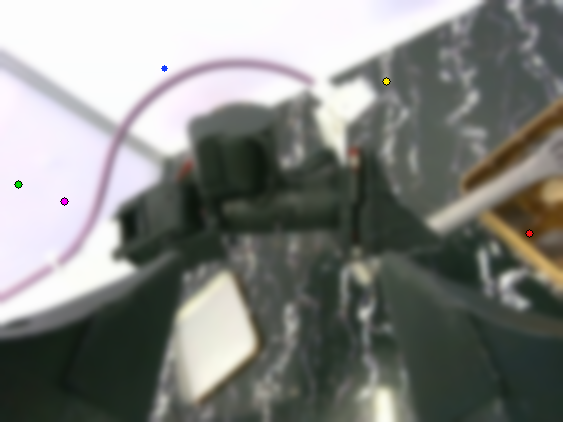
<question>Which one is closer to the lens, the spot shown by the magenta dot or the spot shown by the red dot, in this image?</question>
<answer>spot shown by the red dot</answer>
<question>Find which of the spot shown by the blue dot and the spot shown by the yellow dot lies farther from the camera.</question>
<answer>spot shown by the blue dot</answer>
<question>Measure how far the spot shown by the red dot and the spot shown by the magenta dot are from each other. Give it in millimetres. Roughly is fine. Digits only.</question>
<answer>972</answer>
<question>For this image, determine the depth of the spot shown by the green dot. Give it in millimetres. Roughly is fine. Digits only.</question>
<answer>800</answer>
